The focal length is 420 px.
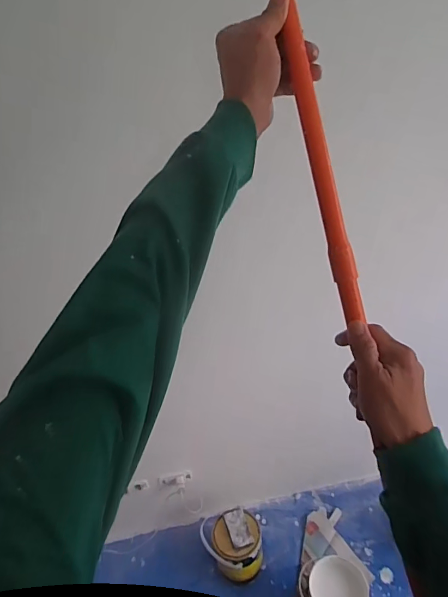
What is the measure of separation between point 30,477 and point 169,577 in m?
1.512

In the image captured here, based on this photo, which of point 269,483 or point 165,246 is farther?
point 269,483

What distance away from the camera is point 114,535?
152.6 cm

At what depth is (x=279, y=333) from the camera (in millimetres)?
1706

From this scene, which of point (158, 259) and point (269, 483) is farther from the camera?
point (269, 483)

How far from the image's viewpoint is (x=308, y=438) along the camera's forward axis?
1681 millimetres

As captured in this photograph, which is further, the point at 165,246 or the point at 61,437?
the point at 165,246

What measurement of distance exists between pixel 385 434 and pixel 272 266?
133.6 cm

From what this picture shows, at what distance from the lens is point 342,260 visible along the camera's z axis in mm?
413

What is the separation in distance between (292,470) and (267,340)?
1.724 feet

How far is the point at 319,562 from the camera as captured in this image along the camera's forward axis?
128.3cm

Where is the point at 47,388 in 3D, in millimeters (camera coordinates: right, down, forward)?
(-126, 64, 297)

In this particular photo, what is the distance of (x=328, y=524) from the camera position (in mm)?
1549

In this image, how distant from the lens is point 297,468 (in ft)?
5.470

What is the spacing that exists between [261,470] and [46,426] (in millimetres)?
1532

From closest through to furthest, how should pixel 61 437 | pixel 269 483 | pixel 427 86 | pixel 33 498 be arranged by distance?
pixel 33 498
pixel 61 437
pixel 427 86
pixel 269 483

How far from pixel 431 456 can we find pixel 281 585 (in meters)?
1.334

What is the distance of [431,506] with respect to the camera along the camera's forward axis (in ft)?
1.150

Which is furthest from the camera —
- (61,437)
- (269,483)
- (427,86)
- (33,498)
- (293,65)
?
(269,483)

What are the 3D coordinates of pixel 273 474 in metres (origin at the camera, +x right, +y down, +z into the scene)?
(0.197, 0.705, 1.666)

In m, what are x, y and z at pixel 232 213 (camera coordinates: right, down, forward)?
(0.032, -0.324, 1.582)

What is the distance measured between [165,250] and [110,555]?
1.563m

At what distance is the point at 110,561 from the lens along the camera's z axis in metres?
1.517
